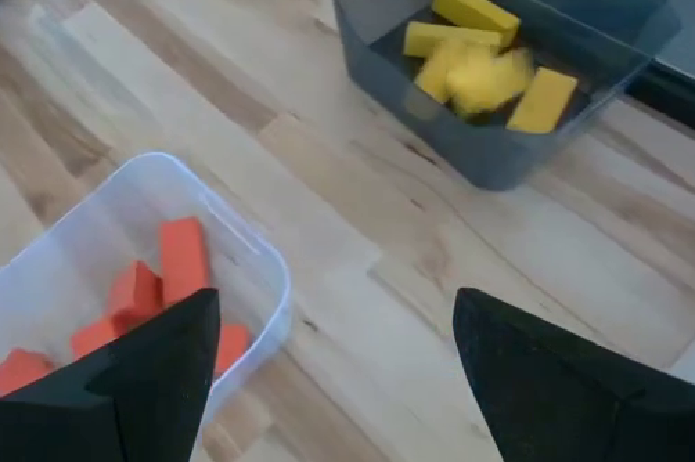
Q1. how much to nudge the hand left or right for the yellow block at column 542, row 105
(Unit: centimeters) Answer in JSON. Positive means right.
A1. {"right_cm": 17.0}

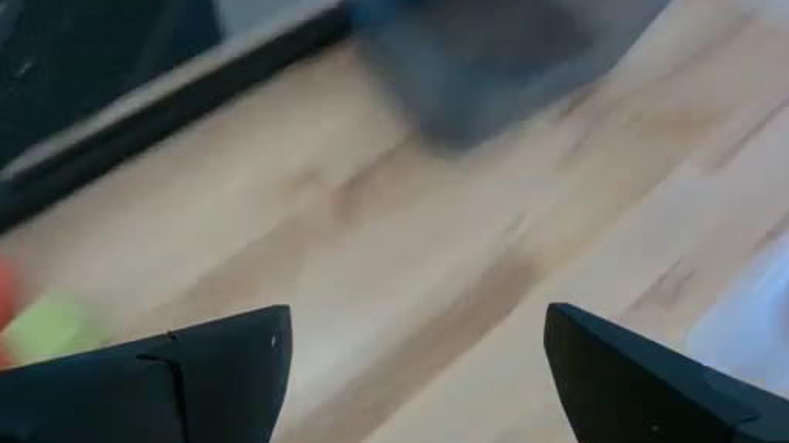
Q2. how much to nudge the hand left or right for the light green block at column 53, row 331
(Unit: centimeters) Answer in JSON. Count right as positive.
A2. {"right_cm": -17.3}

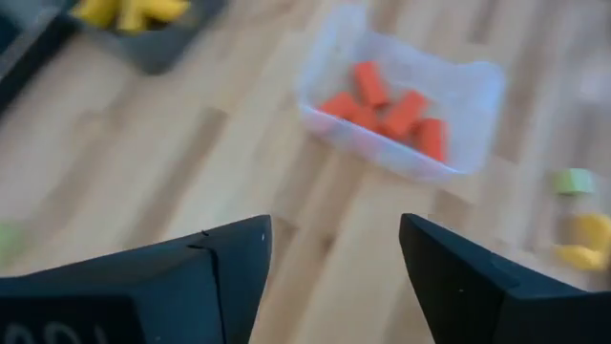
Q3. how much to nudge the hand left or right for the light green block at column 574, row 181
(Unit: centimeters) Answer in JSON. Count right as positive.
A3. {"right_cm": 32.2}

